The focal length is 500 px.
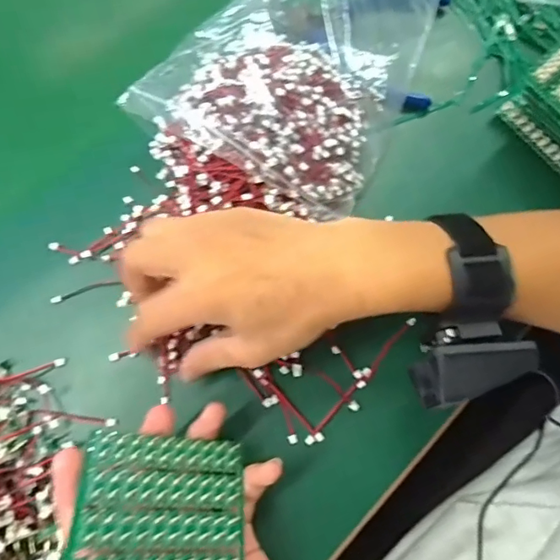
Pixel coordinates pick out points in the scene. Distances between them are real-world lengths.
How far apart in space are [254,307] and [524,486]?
1.041 ft

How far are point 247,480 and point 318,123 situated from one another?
21.6 cm

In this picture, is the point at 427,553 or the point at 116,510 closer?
the point at 116,510

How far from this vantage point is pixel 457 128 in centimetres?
36.4

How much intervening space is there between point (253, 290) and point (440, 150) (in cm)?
20.9

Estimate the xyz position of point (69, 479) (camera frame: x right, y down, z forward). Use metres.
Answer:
(-0.097, 0.092, 0.250)

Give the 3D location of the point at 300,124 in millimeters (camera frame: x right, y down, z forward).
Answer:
(13, -101, 315)

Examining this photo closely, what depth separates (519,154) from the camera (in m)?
0.352

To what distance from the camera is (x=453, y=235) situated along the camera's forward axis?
0.856 feet

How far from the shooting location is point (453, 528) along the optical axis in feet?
1.336

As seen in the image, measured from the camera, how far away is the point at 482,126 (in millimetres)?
360

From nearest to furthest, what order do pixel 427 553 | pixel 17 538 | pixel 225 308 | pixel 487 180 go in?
pixel 225 308 → pixel 17 538 → pixel 487 180 → pixel 427 553

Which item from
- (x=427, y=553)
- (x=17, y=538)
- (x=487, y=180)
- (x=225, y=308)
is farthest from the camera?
(x=427, y=553)

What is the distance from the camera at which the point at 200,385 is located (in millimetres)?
322

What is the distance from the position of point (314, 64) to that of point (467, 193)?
5.95 inches

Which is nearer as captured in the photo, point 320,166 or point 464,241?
point 464,241

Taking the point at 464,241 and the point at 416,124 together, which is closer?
the point at 464,241

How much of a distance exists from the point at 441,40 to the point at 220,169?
10.15 inches

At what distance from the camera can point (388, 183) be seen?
392 millimetres

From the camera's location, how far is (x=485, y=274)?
0.246 metres

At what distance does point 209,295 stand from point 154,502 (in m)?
0.106

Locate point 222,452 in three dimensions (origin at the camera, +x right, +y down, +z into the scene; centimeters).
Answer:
(-3.1, 9.4, 28.7)

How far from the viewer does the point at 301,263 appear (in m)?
0.244
